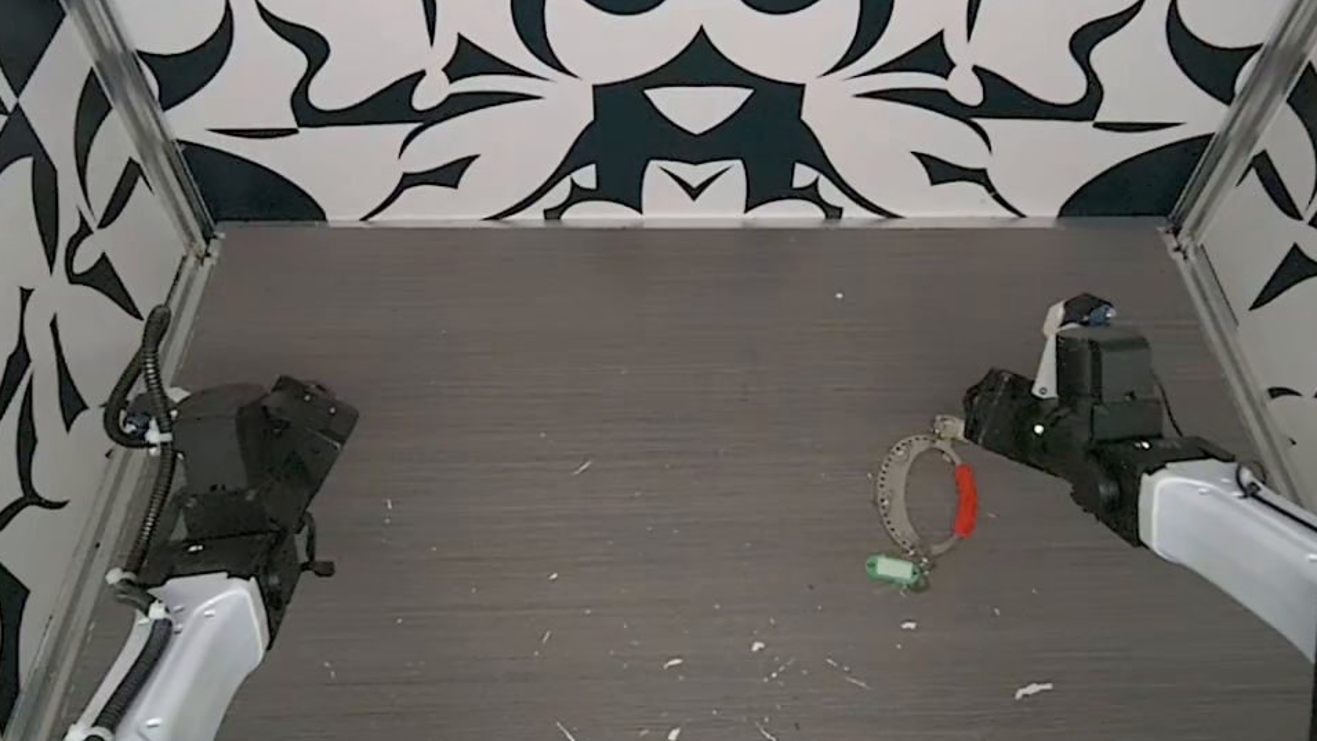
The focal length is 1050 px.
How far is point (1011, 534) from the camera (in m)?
0.976
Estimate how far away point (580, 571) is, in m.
0.957
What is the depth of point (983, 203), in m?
1.259
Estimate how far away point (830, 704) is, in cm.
88.4
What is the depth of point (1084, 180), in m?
1.234
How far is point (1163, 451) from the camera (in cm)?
68.2
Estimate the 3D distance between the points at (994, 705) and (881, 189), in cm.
61.3
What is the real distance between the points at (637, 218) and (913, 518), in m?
0.504
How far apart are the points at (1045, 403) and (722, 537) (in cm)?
31.6
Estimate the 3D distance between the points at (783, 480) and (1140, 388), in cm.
36.9
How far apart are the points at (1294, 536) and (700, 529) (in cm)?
52.1
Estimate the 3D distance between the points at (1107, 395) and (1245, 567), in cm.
17.1
